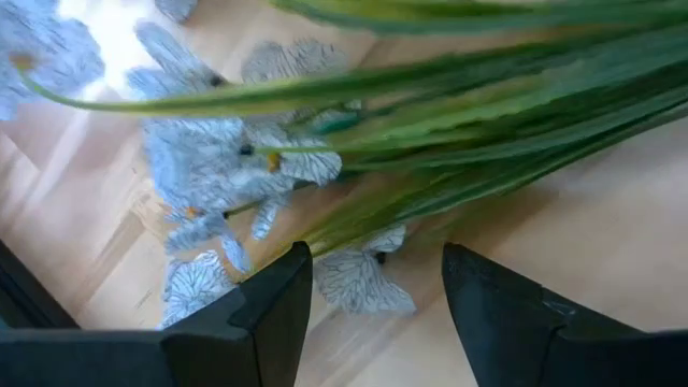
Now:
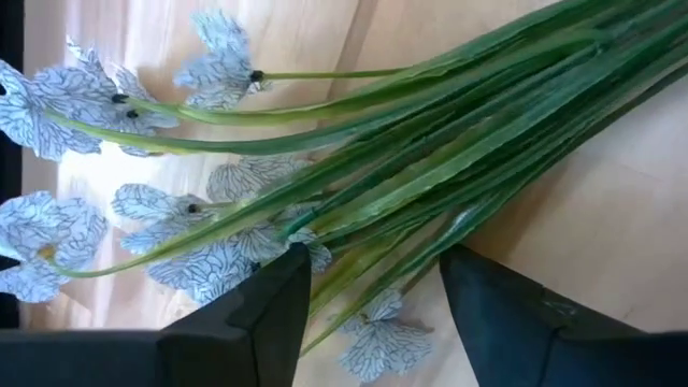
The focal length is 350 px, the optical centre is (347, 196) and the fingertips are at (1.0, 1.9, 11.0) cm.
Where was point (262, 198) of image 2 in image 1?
[308, 82]
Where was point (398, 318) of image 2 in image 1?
[390, 259]
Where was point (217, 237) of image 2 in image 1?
[235, 112]
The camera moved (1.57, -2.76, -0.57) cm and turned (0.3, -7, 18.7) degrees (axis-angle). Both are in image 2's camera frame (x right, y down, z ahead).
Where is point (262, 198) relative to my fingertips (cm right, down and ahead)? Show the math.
Match in image 1: (308, 82)
Lens distortion: small
Without the rotation = (308, 82) rotated by (-0.3, 7, -18.7) degrees = (317, 97)
Shift in y = 97 - 198 = -101 px
Pixels from centre = 97 - 196 = -99 px
Depth = (focal length * move down - pixels from centre * move ahead) / shift = (350 * (-2.76) - (-99) * (-0.57)) / (-101) = (-966 - 56.43) / (-101) = -1022.43 / (-101) = 10.1 cm
Right of the camera = (x - centre x) * depth / focal length = (262 - 347) * 10.1 / 350 = -2.5 cm
Down from the camera = (y - centre y) * depth / focal length = (198 - 196) * 10.1 / 350 = 0.1 cm
From the fingertips = (right, down, depth) - fingertips = (-2.5, 0.1, 10.1) - (1.0, 1.9, 11.0) = (-3.5, -1.8, -0.9) cm
Between the fingers? no
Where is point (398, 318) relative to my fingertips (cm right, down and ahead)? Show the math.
Match in image 1: (390, 259)
Lens distortion: small
Without the rotation = (390, 259) rotated by (-0.3, 7, -18.7) degrees = (453, 238)
Shift in y = 238 - 318 = -80 px
Pixels from centre = 238 - 196 = 42 px
Depth = (focal length * move down - pixels from centre * move ahead) / shift = (350 * (-2.76) - 42 * (-0.57)) / (-80) = (-966 - (-23.94)) / (-80) = -942.06 / (-80) = 11.8 cm
Right of the camera = (x - centre x) * depth / focal length = (398 - 347) * 11.8 / 350 = 1.7 cm
Down from the camera = (y - centre y) * depth / focal length = (318 - 196) * 11.8 / 350 = 4.1 cm
From the fingertips = (right, down, depth) - fingertips = (1.7, 4.1, 11.8) - (1.0, 1.9, 11.0) = (0.7, 2.2, 0.8) cm
Between the fingers? no
